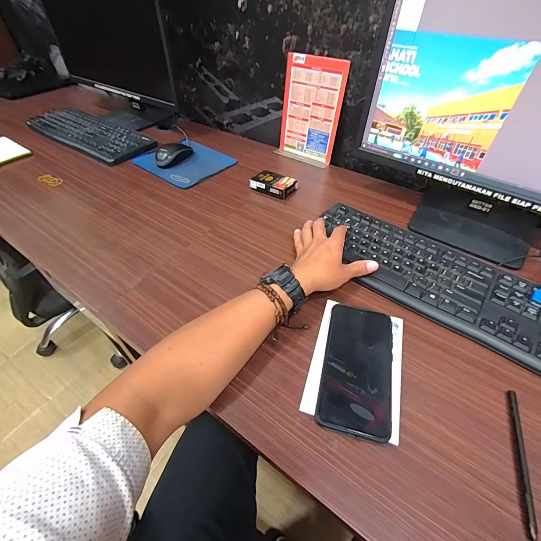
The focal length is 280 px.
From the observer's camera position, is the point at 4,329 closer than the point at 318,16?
No

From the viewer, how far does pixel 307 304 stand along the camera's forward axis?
0.424 meters

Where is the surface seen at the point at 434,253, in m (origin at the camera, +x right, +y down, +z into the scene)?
(0.269, -0.028, 0.467)

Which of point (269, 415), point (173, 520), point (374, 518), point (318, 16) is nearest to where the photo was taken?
point (374, 518)

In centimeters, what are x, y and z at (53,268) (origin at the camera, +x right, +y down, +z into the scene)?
(-36.3, -0.3, 47.7)

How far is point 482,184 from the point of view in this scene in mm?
477

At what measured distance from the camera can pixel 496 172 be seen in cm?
45.7

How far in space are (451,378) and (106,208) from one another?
2.156 ft

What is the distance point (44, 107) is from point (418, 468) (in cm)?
145.4

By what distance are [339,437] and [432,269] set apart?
0.289 metres

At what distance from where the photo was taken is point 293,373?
35.3 centimetres

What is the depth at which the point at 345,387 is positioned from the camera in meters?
0.327

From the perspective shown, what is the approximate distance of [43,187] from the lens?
0.688 meters

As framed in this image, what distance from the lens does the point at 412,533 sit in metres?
0.254

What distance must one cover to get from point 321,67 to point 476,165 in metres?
0.382

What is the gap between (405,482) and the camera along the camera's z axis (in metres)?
0.278

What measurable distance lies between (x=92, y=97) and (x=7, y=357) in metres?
1.134

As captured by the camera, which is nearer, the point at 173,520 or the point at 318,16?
the point at 173,520

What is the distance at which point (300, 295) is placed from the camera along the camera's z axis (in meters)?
0.366

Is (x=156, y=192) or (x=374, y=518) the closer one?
(x=374, y=518)

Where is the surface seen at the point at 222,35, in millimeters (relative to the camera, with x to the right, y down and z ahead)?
(-121, -592, 717)

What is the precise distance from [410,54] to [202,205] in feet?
1.434

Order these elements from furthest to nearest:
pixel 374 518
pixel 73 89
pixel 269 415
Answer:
pixel 73 89, pixel 269 415, pixel 374 518
